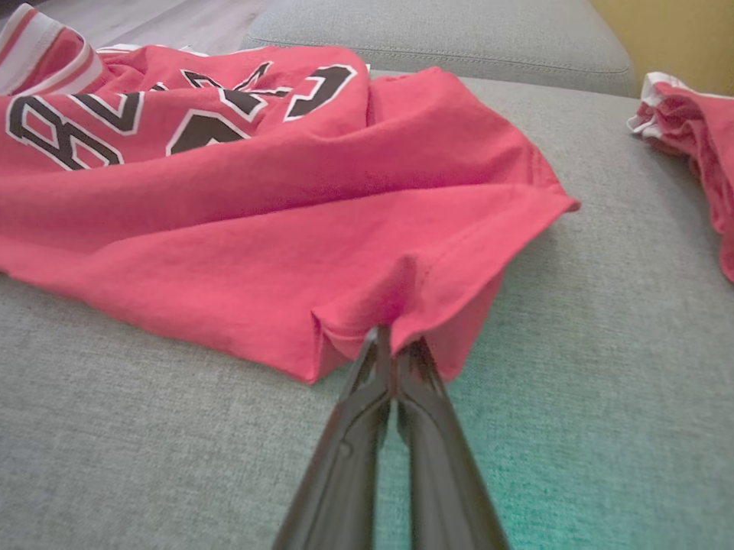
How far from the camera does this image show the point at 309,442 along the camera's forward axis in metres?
0.112

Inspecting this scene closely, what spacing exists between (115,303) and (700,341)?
0.217 m

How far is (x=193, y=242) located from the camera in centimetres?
14.4

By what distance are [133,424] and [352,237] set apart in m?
0.094

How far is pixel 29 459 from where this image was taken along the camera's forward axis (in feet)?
0.368

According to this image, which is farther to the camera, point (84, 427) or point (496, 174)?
point (496, 174)

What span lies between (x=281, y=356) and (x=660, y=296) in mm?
151

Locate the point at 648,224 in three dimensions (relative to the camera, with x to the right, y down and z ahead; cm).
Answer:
(13.6, -2.5, 17.4)

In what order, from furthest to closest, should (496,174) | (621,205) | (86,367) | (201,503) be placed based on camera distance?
(621,205) → (496,174) → (86,367) → (201,503)

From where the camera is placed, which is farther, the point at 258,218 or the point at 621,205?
the point at 621,205

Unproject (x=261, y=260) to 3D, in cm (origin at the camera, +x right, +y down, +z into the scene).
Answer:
(-3.9, -0.5, 14.2)

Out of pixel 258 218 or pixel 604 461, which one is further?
pixel 258 218

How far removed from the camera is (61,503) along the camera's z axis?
0.105m

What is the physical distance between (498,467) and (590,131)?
232 mm

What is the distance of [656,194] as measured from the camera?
0.192 m

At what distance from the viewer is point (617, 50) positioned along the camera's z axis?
0.502 metres

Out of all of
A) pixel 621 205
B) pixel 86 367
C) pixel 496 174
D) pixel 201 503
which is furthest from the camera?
pixel 621 205

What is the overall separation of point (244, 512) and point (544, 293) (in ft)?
0.421

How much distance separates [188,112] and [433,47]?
0.396m

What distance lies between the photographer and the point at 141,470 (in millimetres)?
109

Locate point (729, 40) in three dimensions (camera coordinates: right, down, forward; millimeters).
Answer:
(402, -263, 393)

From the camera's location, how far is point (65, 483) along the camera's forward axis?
0.353ft

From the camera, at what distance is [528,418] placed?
0.114 meters
